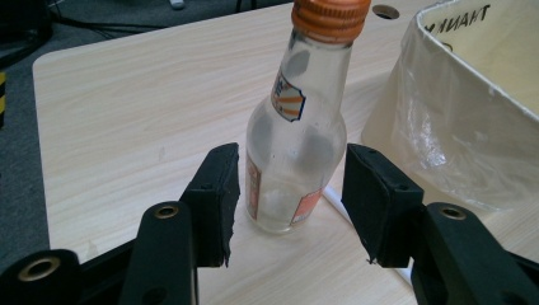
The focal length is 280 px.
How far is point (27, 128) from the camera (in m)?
1.036
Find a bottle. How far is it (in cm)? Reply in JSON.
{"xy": [296, 130], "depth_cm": 15.3}
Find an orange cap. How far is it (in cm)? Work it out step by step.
Location: (328, 19)
Endpoints: (293, 21), (364, 21)
Apparent span = 364 - 293 = 71 px
Real span ≈ 2.9 cm
Distance from the camera = focal length × real span / apparent span = 280 × 2.9 / 71 = 11.4 cm
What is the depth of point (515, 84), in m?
0.289
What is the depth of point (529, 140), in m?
0.167
